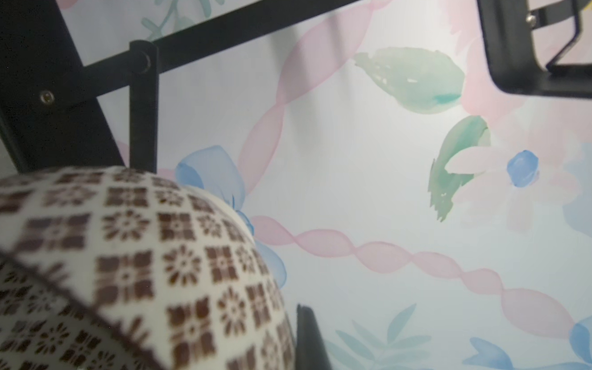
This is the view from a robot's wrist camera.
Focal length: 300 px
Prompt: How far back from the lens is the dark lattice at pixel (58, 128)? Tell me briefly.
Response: From the lens, the dark lattice at pixel (58, 128) is about 12.5 centimeters away.

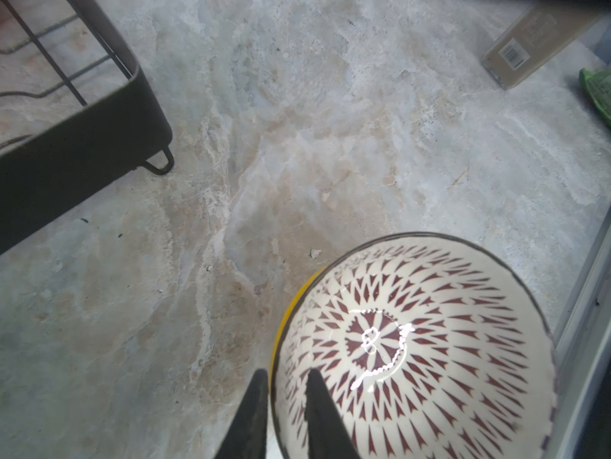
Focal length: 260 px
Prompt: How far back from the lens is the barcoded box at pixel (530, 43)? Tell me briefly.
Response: From the lens, the barcoded box at pixel (530, 43) is about 23.7 centimeters away.

